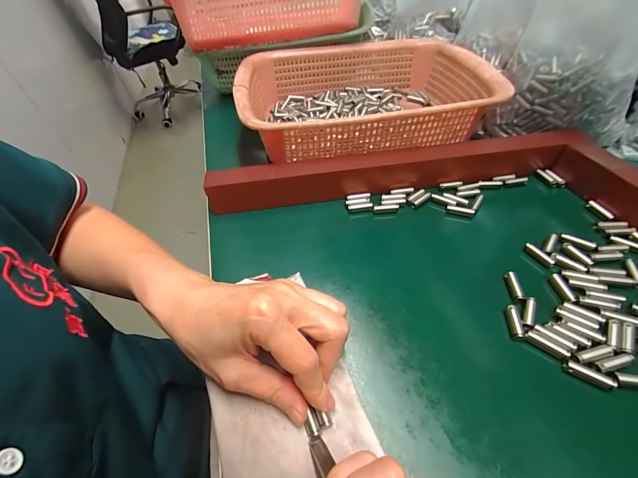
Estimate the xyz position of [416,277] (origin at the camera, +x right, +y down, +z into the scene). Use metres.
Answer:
(0.178, 0.072, 0.554)

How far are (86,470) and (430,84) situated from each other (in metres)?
0.549

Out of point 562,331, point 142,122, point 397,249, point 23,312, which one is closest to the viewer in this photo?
point 23,312

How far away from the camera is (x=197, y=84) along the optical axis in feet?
7.909

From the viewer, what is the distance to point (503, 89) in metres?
0.313

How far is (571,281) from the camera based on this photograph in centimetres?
23.7

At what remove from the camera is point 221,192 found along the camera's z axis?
11.54 inches

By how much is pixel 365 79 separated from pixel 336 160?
0.240 m

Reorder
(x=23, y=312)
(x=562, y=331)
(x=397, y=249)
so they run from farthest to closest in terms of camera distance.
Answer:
1. (x=397, y=249)
2. (x=562, y=331)
3. (x=23, y=312)

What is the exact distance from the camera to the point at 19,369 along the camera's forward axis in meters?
0.138

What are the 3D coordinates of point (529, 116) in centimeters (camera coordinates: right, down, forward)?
(23.2, -13.5, 33.5)

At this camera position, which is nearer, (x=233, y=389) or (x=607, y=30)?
(x=233, y=389)

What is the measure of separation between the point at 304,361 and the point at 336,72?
43.0 cm

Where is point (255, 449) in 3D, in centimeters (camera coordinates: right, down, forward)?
(-3.6, 11.8, 16.7)

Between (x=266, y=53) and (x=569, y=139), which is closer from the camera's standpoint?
(x=569, y=139)

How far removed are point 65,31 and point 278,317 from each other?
8.185ft

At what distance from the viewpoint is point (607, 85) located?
0.953 ft

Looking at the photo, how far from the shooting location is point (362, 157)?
0.304m

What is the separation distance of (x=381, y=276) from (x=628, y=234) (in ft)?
1.151

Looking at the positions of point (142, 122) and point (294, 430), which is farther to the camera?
point (142, 122)

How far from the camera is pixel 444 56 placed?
1.370ft

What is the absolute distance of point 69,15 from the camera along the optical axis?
68.91 inches

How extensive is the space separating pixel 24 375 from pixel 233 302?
0.100 m
